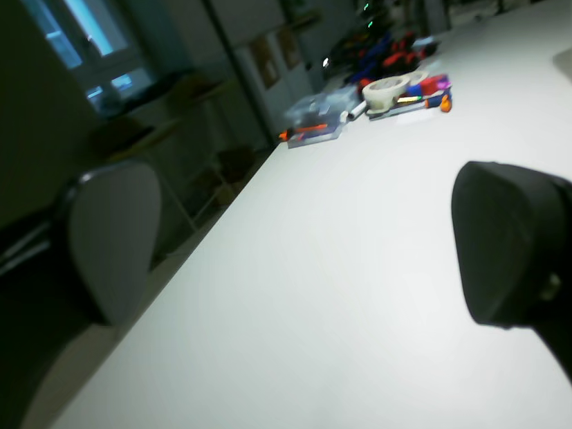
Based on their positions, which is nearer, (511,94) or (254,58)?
(511,94)

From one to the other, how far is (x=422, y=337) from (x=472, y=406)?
0.244 feet

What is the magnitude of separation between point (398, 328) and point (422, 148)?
37.4cm

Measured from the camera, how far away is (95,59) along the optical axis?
239.2 centimetres

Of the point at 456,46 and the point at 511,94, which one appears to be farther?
the point at 456,46

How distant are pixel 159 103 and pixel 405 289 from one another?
2274 millimetres

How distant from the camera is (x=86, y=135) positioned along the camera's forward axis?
197.2cm

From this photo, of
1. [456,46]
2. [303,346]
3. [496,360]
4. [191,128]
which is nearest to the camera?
[496,360]

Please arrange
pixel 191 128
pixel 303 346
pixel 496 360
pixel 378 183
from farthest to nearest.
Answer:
1. pixel 191 128
2. pixel 378 183
3. pixel 303 346
4. pixel 496 360

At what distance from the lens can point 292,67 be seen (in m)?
3.060

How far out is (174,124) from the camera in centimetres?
201.1

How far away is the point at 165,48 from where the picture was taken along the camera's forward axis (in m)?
2.551

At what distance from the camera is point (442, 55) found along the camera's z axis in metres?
1.028

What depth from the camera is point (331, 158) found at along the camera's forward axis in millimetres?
762

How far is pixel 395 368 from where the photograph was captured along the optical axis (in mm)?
308

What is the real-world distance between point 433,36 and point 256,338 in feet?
4.075

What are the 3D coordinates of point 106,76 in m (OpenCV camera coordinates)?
(-1.098, -0.847, 2.422)

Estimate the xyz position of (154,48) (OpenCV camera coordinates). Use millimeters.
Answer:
(-869, -1104, 2607)

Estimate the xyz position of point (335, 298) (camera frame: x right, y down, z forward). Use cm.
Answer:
(5.6, 9.4, 41.6)

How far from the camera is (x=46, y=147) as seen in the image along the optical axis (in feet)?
6.047

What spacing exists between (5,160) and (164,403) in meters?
1.760

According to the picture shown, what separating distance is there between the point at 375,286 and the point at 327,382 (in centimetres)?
11.8

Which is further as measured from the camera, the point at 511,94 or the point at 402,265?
the point at 511,94
